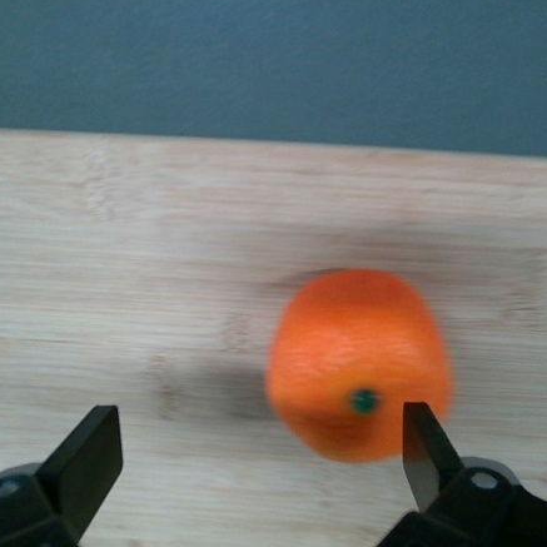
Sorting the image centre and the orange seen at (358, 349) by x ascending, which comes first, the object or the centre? the centre
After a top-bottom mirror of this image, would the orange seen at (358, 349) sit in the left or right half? right
